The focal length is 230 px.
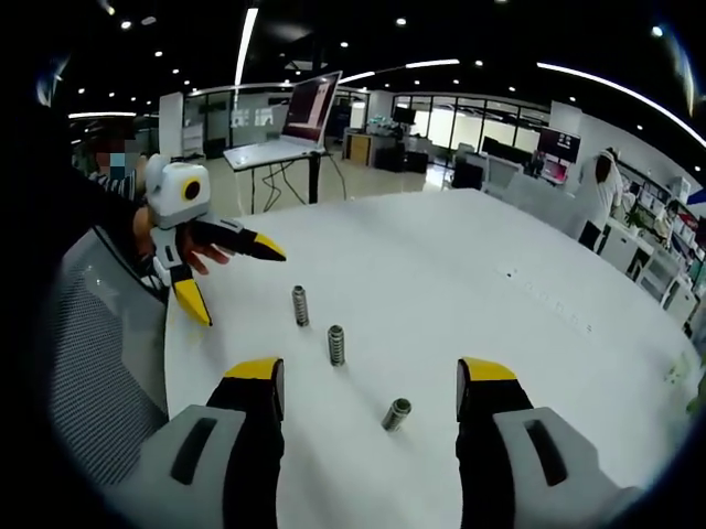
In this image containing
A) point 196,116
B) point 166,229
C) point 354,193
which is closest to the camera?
point 166,229

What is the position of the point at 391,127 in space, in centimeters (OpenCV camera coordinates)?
(68.2, -315.4, 485.5)

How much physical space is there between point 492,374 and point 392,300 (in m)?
0.255

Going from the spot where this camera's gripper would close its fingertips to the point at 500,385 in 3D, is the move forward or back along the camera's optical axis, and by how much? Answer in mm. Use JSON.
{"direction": "back", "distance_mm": 52}

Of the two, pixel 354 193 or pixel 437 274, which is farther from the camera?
pixel 354 193

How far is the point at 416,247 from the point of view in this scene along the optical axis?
1.576ft

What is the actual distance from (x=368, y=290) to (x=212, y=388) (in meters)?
0.257

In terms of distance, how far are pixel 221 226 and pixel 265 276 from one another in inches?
5.94

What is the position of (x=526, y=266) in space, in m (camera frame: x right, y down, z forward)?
(0.390, 0.012, 0.456)

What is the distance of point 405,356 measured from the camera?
0.831ft

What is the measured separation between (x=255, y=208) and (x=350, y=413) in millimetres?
2568

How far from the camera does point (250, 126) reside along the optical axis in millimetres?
4870

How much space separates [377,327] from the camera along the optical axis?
29.0 centimetres

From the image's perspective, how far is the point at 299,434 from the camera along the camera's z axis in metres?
0.165

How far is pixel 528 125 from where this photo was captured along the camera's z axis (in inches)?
144.80

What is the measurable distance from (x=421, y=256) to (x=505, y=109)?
5959 millimetres

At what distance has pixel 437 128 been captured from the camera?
5.088m

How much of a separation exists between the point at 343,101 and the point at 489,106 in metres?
3.740

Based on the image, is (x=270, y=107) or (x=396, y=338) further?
(x=270, y=107)

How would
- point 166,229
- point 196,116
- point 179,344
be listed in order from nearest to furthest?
point 166,229
point 179,344
point 196,116

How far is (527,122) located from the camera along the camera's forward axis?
3676 millimetres

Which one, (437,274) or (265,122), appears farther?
(265,122)

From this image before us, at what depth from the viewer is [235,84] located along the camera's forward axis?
418.1 centimetres

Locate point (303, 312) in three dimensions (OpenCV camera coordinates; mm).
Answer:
(-70, 62, 272)

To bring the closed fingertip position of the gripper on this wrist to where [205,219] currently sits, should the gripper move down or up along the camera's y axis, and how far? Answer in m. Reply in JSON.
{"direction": "up", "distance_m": 0.108}

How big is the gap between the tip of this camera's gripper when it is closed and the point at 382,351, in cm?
14.2

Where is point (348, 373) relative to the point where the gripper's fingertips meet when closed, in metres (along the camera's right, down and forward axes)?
(-0.019, 0.059, 0.105)
